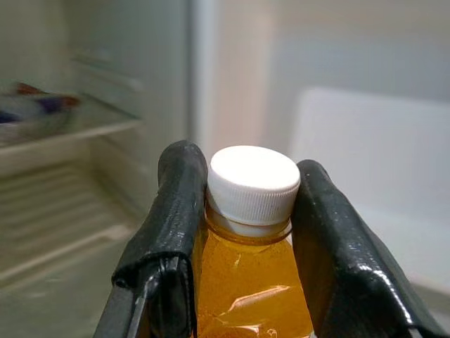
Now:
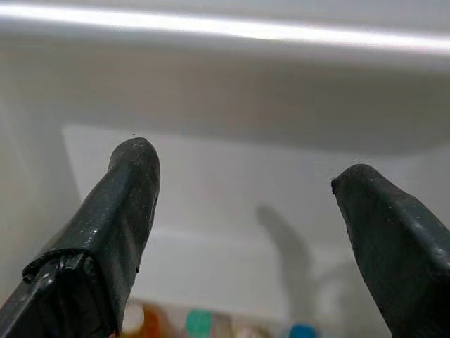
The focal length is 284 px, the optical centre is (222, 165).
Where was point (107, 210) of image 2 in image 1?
on the gripper
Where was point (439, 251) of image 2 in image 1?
on the gripper
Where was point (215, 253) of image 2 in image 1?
[442, 234]
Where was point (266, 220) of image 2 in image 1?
out of view
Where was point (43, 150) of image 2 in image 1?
[290, 108]
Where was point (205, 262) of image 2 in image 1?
[432, 240]
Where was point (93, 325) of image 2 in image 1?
on the gripper
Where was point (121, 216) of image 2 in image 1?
on the gripper
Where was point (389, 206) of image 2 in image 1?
on the gripper
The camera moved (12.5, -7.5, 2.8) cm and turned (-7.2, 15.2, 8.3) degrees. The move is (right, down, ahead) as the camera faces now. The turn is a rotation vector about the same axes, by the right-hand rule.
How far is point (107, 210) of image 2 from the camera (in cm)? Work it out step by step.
Match in image 1: it moves with the camera, so can't triangulate
Estimated depth ≈ 6.2 cm
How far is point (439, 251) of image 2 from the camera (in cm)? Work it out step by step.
Match in image 1: it moves with the camera, so can't triangulate
Estimated depth ≈ 5.8 cm
